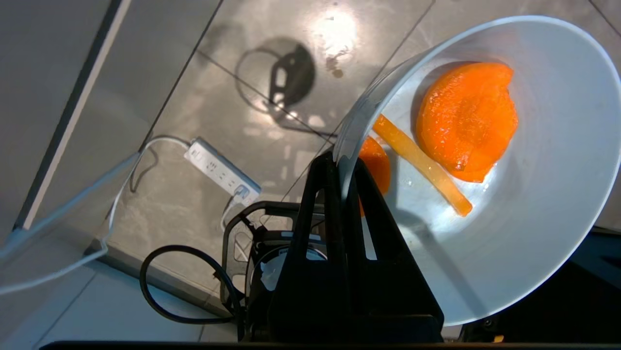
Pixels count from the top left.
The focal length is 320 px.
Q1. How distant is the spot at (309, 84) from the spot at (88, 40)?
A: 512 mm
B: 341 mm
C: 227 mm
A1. A: 512 mm

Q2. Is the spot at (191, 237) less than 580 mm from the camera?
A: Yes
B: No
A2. B: No

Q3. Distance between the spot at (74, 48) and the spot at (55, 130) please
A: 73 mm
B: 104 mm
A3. B: 104 mm

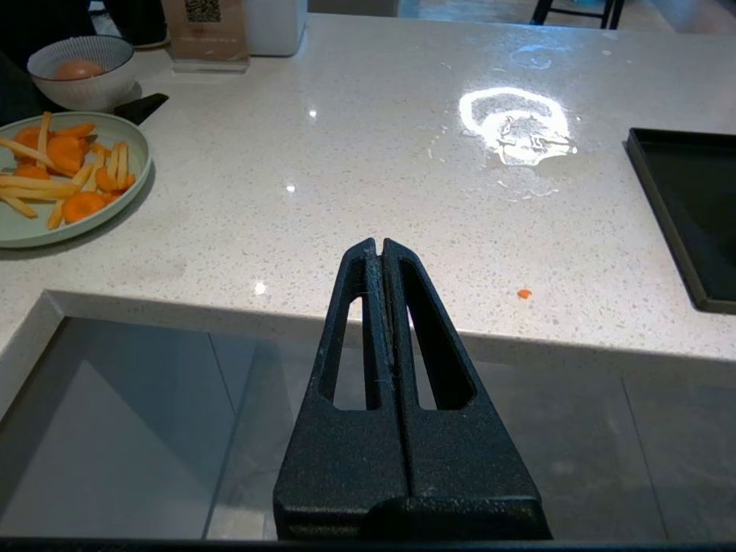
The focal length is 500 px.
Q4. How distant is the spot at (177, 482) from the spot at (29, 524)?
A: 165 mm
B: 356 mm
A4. B: 356 mm

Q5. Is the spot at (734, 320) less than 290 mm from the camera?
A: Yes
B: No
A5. B: No

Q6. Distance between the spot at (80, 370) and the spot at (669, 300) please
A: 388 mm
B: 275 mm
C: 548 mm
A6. C: 548 mm

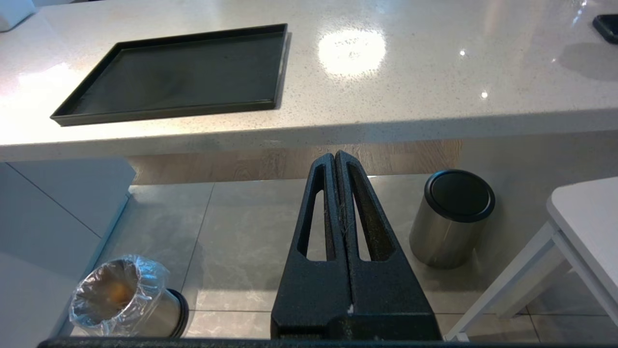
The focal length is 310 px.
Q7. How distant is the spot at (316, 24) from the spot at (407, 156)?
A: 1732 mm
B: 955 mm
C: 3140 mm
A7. B: 955 mm

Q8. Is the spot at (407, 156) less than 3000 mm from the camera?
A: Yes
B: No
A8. A: Yes

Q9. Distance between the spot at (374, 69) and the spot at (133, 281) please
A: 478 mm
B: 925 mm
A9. B: 925 mm

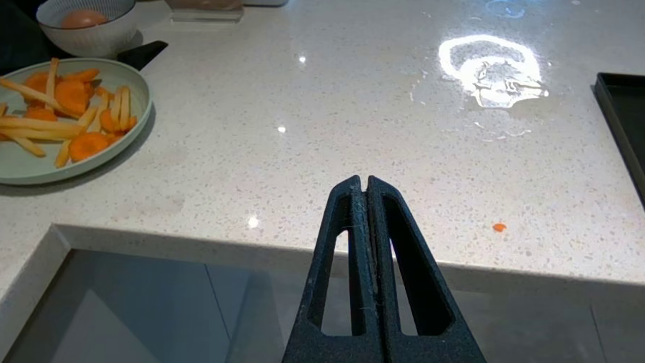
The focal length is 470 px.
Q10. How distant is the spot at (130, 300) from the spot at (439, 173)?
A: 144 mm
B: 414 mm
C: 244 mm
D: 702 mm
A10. B: 414 mm

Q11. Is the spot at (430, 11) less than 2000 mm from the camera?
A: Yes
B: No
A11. A: Yes

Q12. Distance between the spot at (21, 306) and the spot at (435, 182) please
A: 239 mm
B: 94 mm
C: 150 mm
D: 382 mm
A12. D: 382 mm

